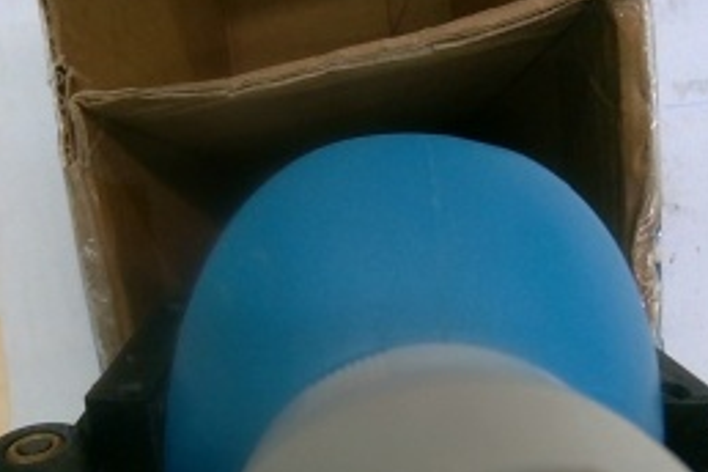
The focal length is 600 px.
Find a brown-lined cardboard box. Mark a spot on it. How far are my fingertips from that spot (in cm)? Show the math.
Where the fingertips would meet: pixel (366, 334), depth ≈ 11.4 cm
Brown-lined cardboard box: pixel (437, 67), depth ≈ 11.1 cm
Ahead = object depth - fingertip depth = 11.1 - 11.4 = -0.3 cm
Right of the fingertips ≈ 1.3 cm
Down from the fingertips ≈ -5.0 cm
Total distance = sqrt(ahead^2 + right^2 + down^2) = sqrt((-0.3)^2 + 1.3^2 + (-5.0)^2) = 5.2 cm
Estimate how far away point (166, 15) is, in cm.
17.2
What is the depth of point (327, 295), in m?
0.08
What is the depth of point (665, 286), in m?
0.26
